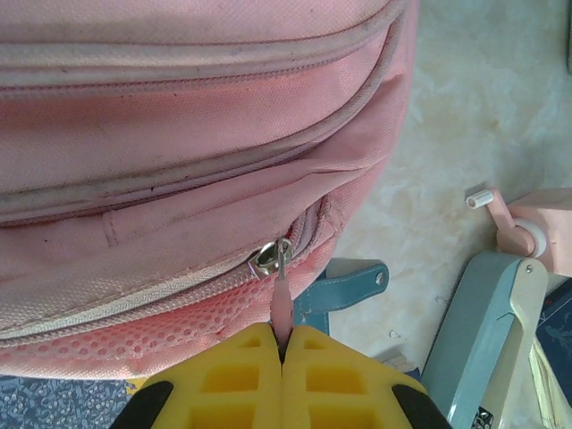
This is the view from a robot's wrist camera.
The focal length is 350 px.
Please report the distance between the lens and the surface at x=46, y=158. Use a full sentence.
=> From the lens, the surface at x=46, y=158 is about 11.7cm away.
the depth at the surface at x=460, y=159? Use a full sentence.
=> The surface at x=460, y=159 appears at a camera distance of 28.0cm.
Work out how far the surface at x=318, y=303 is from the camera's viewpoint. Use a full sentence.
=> Seen from the camera, the surface at x=318, y=303 lies at a depth of 22.1cm.
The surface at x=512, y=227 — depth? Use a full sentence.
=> The camera's distance to the surface at x=512, y=227 comes out to 28.1cm.
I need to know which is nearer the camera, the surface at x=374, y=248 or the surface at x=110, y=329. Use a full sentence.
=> Between the surface at x=374, y=248 and the surface at x=110, y=329, the lens is nearest to the surface at x=110, y=329.
